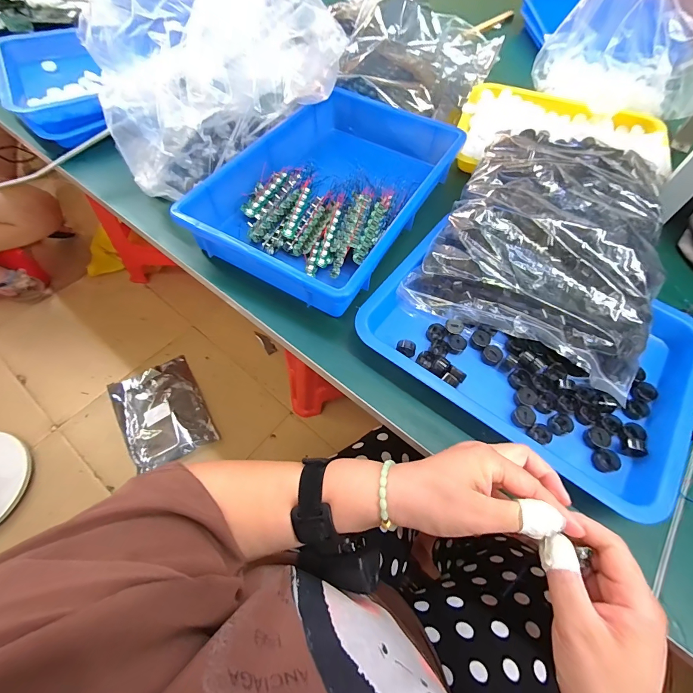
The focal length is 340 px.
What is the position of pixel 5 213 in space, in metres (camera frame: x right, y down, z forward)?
(-0.911, -0.354, 0.919)

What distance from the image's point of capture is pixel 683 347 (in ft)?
1.277

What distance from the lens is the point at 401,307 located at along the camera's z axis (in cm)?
40.8

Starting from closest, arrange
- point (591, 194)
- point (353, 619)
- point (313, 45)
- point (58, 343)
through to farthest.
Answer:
point (353, 619)
point (591, 194)
point (313, 45)
point (58, 343)

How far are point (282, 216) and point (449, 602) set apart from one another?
1.890 feet

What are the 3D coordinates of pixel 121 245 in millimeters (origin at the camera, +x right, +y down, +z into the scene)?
(-803, -360, 1228)

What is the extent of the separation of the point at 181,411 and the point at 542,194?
3.516 ft

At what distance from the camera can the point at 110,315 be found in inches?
49.91

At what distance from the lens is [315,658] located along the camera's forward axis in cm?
21.0

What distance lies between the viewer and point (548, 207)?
387mm

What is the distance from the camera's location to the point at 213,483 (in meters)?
0.296

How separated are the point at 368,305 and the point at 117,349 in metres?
1.152

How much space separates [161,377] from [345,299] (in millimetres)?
995

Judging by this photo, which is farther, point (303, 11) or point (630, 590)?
point (303, 11)

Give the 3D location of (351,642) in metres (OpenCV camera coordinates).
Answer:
(0.003, 0.202, 0.236)

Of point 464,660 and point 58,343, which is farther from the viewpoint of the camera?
point 58,343

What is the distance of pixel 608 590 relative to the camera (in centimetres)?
24.3

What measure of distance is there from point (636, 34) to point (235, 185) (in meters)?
0.747

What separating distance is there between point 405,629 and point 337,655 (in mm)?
222

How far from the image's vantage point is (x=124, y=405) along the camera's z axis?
1079 millimetres

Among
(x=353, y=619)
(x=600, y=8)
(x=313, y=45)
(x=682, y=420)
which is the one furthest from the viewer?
(x=600, y=8)

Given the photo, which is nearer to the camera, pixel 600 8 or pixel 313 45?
pixel 313 45

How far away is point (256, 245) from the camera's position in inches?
17.81
